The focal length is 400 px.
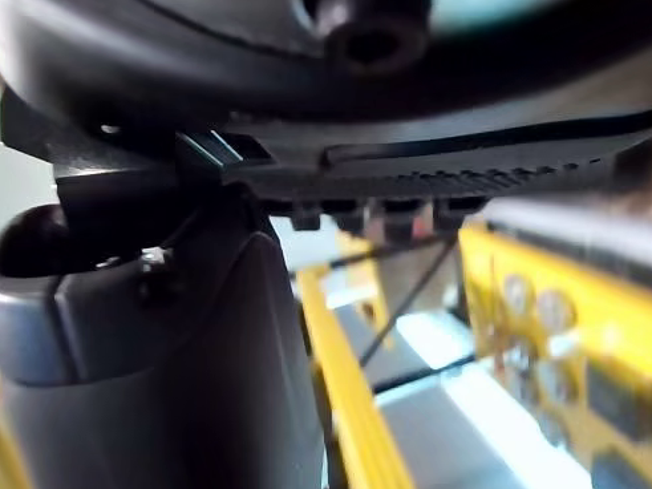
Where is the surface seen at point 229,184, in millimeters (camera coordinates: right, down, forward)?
(-18, -11, 75)

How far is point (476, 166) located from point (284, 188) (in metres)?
0.040

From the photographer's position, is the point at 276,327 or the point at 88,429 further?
the point at 276,327

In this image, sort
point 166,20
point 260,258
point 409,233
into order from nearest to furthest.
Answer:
1. point 166,20
2. point 260,258
3. point 409,233

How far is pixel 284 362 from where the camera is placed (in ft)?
0.241

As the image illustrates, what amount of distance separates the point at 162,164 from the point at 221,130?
12 millimetres

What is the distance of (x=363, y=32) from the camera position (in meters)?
0.046

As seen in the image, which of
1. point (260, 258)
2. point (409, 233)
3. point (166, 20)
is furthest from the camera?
point (409, 233)

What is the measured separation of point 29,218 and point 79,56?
0.029 meters

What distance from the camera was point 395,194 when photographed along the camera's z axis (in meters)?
0.092

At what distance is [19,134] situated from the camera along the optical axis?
0.073 metres

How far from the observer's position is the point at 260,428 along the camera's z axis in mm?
65

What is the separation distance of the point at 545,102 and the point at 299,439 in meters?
0.072

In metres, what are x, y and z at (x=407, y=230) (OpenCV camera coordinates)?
(0.024, -0.004, 0.118)

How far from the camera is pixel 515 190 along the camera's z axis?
9.3cm

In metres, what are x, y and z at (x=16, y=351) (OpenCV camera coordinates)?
(-0.038, 0.013, 0.049)

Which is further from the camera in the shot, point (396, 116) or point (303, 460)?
point (303, 460)

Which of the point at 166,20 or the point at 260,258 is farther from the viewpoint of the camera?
the point at 260,258

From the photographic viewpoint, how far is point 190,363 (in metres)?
0.054

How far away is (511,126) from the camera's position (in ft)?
0.201

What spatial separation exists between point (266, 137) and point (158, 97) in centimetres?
1.6

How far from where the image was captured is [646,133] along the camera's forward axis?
2.73 inches

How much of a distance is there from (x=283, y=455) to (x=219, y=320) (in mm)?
31
